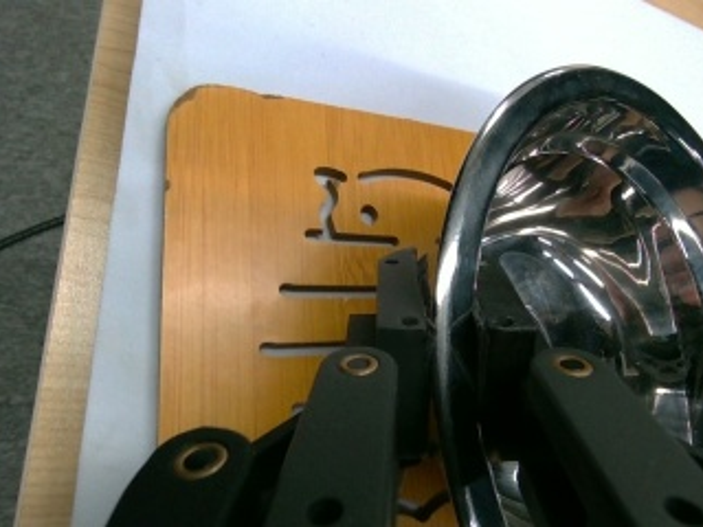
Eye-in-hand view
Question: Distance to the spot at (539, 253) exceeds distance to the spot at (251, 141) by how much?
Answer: 1.0 inches

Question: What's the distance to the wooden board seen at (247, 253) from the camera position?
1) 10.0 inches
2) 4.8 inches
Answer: 2

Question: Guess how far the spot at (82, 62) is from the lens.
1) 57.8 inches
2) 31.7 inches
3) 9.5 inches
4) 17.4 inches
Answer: 2

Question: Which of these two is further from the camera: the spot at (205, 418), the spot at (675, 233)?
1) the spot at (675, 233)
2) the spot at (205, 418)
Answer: 1

